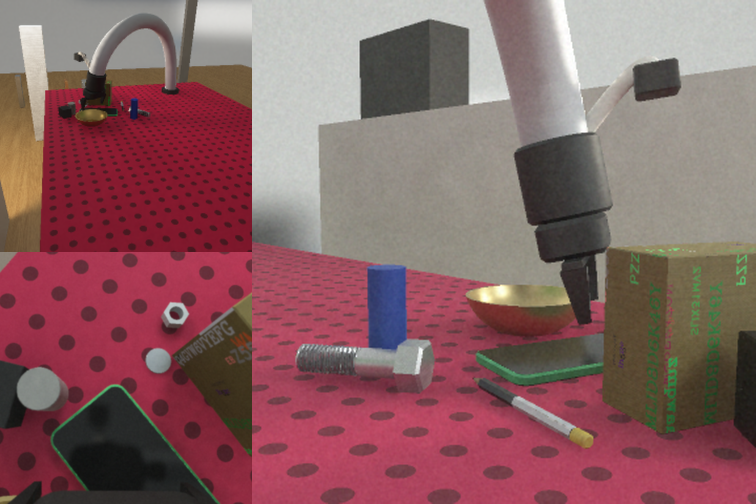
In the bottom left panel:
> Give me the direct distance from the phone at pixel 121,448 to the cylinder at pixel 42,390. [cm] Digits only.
7.9
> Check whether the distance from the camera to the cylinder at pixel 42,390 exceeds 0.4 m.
No
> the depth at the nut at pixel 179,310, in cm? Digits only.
21.8
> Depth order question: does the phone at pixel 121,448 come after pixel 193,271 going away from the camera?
No
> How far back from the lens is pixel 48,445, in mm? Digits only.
193
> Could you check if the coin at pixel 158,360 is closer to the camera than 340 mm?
Yes
